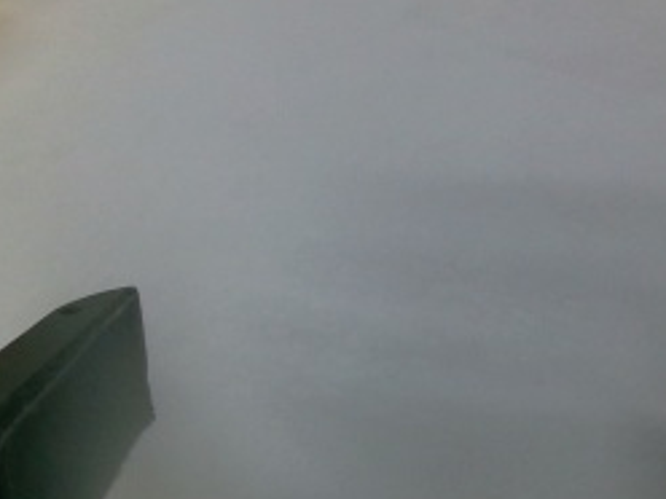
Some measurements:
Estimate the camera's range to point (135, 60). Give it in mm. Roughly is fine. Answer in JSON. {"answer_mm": 231}
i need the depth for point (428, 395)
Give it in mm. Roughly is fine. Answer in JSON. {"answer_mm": 124}
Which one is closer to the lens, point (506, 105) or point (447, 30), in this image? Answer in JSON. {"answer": "point (506, 105)"}
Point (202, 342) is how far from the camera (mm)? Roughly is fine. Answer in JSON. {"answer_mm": 145}
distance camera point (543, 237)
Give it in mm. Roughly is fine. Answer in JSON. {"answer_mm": 141}
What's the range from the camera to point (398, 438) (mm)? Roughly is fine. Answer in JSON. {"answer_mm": 120}
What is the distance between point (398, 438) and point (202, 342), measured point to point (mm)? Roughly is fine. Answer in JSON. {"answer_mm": 55}
